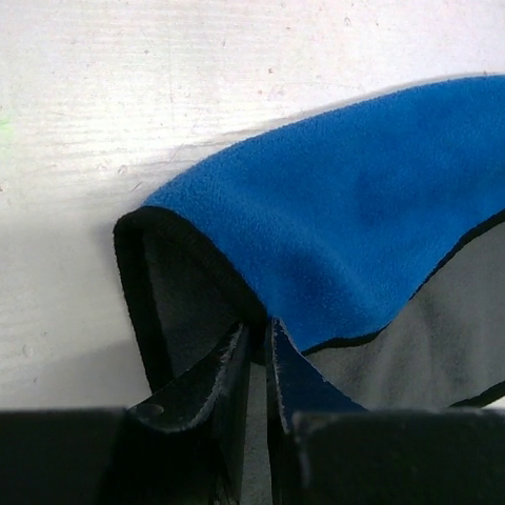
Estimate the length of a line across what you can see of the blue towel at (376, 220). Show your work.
Real span ≈ 9.4 cm
Edges: (343, 108), (402, 306)
Span in the image = √((402 - 343)² + (306 - 108)²) = 207 px
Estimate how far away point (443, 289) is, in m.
0.232
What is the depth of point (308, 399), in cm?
7.8
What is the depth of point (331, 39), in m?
0.183
